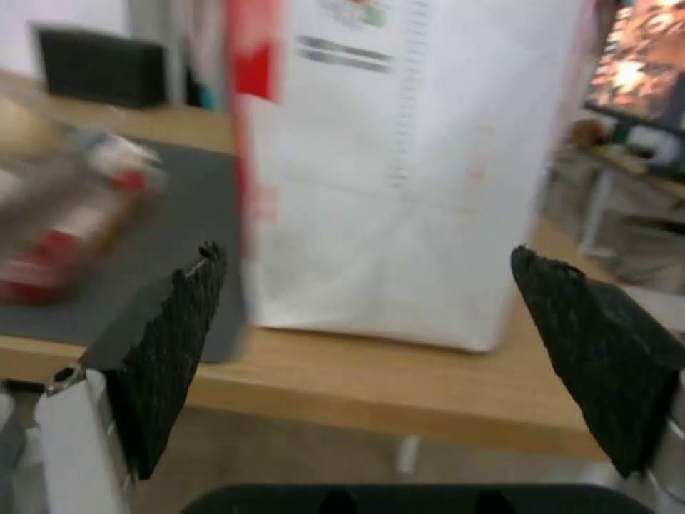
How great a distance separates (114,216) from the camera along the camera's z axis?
36.6cm

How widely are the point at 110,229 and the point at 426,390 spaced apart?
13.14 inches

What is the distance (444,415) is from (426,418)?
0.043 ft

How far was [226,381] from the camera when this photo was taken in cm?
24.1

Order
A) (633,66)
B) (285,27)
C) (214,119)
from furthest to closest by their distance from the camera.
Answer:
(633,66) > (214,119) > (285,27)

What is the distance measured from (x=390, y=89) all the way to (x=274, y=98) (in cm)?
7.9

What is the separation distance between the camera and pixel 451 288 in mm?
266

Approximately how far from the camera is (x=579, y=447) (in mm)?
247

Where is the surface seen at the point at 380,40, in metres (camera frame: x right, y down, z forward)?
(0.023, -0.103, 0.221)

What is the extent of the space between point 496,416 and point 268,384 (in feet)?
0.531

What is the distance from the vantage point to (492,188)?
0.246m

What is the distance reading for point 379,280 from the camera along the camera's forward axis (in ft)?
0.865

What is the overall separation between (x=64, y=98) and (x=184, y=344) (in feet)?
2.751

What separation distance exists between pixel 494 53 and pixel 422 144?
60mm

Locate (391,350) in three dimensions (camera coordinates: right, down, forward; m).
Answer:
(0.039, 0.058, 0.284)

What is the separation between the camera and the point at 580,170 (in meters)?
1.406

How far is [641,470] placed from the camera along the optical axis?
0.079m

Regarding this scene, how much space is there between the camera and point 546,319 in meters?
0.107

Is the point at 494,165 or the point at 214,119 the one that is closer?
the point at 494,165

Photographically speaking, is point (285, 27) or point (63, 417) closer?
point (63, 417)

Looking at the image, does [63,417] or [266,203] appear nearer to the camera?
[63,417]

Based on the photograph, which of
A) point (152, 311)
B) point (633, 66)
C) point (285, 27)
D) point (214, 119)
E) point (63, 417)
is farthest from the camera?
point (633, 66)

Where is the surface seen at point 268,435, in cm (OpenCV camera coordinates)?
(-25.4, 45.3, 117.5)
